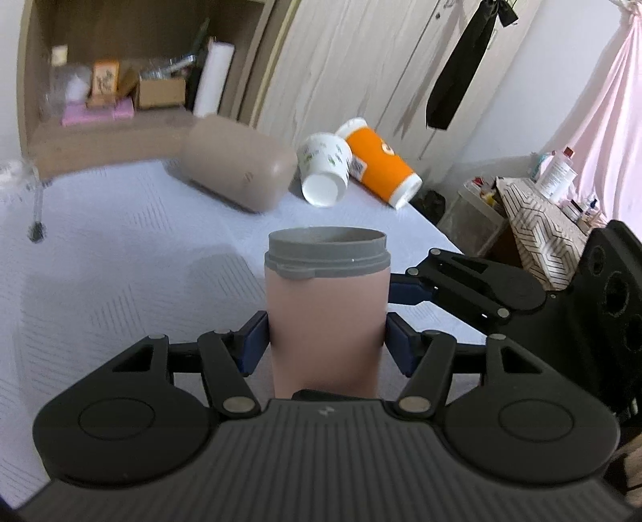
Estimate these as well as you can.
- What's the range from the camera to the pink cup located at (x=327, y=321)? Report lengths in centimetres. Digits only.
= 11.4
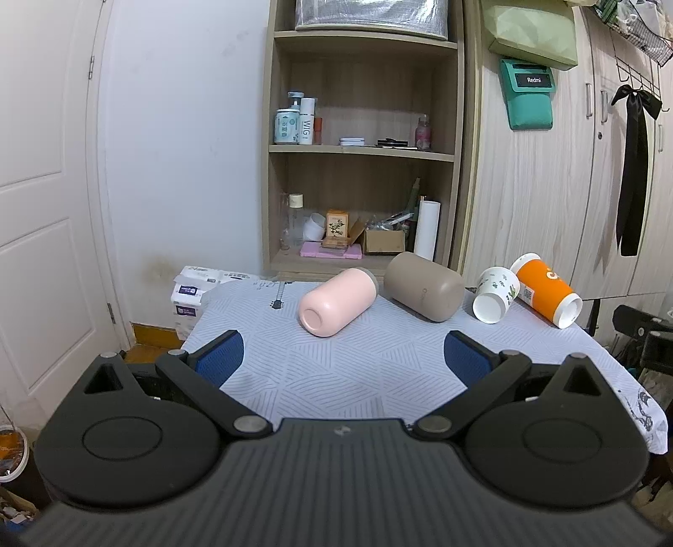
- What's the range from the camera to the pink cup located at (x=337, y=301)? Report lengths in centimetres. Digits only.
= 37.7
